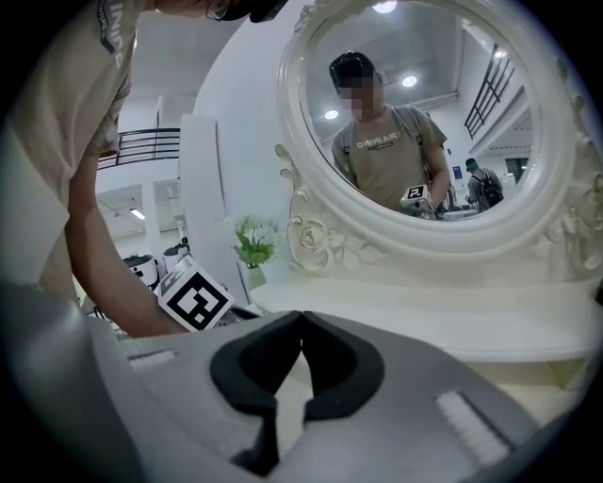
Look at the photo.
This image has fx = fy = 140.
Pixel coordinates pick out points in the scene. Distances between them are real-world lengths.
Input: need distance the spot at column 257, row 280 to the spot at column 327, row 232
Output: 25.0 cm
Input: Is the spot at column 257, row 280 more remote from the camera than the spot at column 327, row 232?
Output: Yes
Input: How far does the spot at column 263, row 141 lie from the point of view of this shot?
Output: 43.4 cm
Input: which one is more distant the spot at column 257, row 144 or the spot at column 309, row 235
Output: The spot at column 257, row 144
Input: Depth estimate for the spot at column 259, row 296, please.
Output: 28.4 cm
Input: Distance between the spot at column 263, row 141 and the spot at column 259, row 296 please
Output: 49.6 cm
